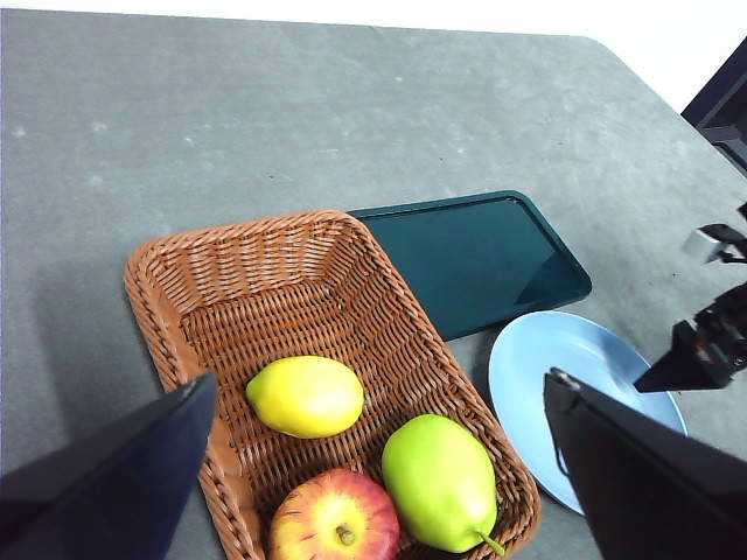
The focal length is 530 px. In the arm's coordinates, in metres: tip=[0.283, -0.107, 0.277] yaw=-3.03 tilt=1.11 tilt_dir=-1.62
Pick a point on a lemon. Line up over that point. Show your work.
Lemon: at (305, 396)
Where the gripper would land: below the picture
Gap right in the picture ≈ 0.007 m
Gap up in the picture ≈ 0.107 m
Picture right, in the arm's axes = (cos(yaw), sin(yaw)) = (cos(-3.03), sin(-3.03)) = (-0.994, -0.111)
Picture up, in the arm's axes = (-sin(yaw), cos(yaw)) = (0.111, -0.994)
Move = gap right × picture right + gap up × picture up = 0.007 × (-0.994, -0.111) + 0.107 × (0.111, -0.994) = (0.005, -0.107) m
Target = tip + move = (0.283, -0.107) + (0.005, -0.107) = (0.288, -0.214) m
Length of the move = √(0.005² + (-0.107)²) = 0.107 m
Lined up to begin with (within 0.02 m)? 0.107 ≥ 0.02, so no
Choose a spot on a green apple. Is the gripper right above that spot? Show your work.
Green apple: at (440, 481)
Where the gripper would land: below the picture
Gap right in the picture ≈ 0.093 m
Gap up in the picture ≈ 0.056 m
Picture right, in the arm's axes = (cos(yaw), sin(yaw)) = (cos(-3.03), sin(-3.03)) = (-0.994, -0.111)
Picture up, in the arm's axes = (-sin(yaw), cos(yaw)) = (0.111, -0.994)
Move = gap right × picture right + gap up × picture up = 0.093 × (-0.994, -0.111) + 0.056 × (0.111, -0.994) = (-0.086, -0.066) m
Target = tip + move = (0.283, -0.107) + (-0.086, -0.066) = (0.197, -0.173) m
Length of the move = √((-0.086)² + (-0.066)²) = 0.108 m
Lined up (within 0.02 m)? 0.108 ≥ 0.02, so no
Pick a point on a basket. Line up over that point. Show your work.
Basket: at (235, 273)
Where the gripper would land: below the picture
Gap right in the picture ≈ -0.056 m
Gap up in the picture ≈ 0.225 m
Picture right, in the arm's axes = (cos(yaw), sin(yaw)) = (cos(-3.03), sin(-3.03)) = (-0.994, -0.111)
Picture up, in the arm's axes = (-sin(yaw), cos(yaw)) = (0.111, -0.994)
Move = gap right × picture right + gap up × picture up = -0.056 × (-0.994, -0.111) + 0.225 × (0.111, -0.994) = (0.081, -0.217) m
Target = tip + move = (0.283, -0.107) + (0.081, -0.217) = (0.364, -0.324) m
Length of the move = √(0.081² + (-0.217)²) = 0.232 m
Lined up to begin with (within 0.02 m)? 0.232 ≥ 0.02, so no
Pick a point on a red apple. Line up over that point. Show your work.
Red apple: at (335, 516)
Where the gripper would land: below the picture
Gap right in the picture ≈ 0.030 m
Gap up in the picture ≈ 0.031 m
Picture right, in the arm's axes = (cos(yaw), sin(yaw)) = (cos(-3.03), sin(-3.03)) = (-0.994, -0.111)
Picture up, in the arm's axes = (-sin(yaw), cos(yaw)) = (0.111, -0.994)
Move = gap right × picture right + gap up × picture up = 0.030 × (-0.994, -0.111) + 0.031 × (0.111, -0.994) = (-0.026, -0.034) m
Target = tip + move = (0.283, -0.107) + (-0.026, -0.034) = (0.257, -0.141) m
Length of the move = √((-0.026)² + (-0.034)²) = 0.043 m
Lined up to begin with (within 0.02 m)? 0.043 ≥ 0.02, so no
